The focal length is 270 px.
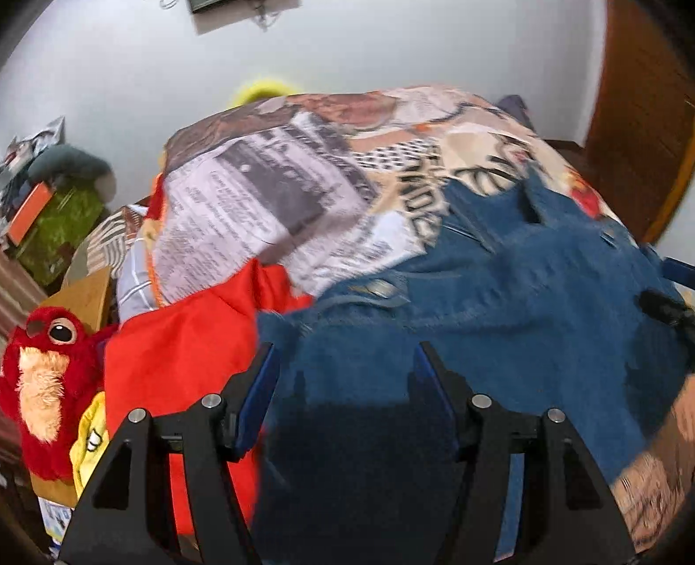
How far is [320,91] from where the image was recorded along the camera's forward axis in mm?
922

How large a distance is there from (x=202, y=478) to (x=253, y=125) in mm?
410

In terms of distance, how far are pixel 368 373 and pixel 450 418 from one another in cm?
9.2

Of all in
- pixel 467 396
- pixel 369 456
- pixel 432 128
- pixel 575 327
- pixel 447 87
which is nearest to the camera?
pixel 467 396

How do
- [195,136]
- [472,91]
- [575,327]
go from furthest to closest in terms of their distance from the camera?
[472,91] > [195,136] > [575,327]

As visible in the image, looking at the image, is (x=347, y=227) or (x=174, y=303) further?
(x=347, y=227)

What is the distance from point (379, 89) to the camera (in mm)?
957

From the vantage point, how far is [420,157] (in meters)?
0.332

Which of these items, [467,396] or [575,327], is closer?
[467,396]

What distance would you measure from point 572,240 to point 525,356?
0.101 metres

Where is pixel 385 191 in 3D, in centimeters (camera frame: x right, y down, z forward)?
(4.8, -11.6, 33.0)

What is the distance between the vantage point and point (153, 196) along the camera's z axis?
30.4 centimetres

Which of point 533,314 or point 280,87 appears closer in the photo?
point 533,314

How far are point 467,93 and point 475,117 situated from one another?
15.6 cm

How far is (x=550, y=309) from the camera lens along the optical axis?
0.155 m

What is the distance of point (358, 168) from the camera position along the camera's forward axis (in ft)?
1.142

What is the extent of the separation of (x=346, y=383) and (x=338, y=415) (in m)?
0.021

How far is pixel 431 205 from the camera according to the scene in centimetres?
29.9

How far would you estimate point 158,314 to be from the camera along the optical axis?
238 millimetres

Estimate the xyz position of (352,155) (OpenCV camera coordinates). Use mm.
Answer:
(7, -186, 364)

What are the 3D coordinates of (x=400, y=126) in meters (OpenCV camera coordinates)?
(0.087, -0.256, 0.387)

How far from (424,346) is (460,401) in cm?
3.3

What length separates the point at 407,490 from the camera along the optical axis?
111 mm
